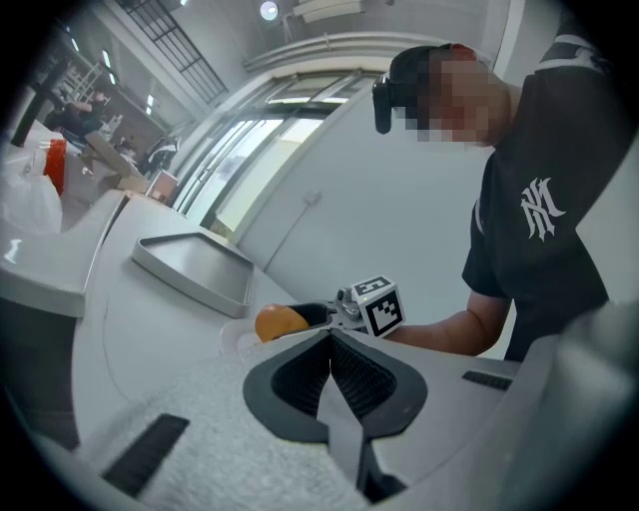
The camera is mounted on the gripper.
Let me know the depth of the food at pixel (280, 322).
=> about 195 millimeters
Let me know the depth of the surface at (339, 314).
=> about 217 millimeters
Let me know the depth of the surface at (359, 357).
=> about 69 millimeters
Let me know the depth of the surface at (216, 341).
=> about 184 millimeters
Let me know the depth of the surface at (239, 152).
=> about 1767 millimeters
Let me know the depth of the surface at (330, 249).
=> about 773 millimeters
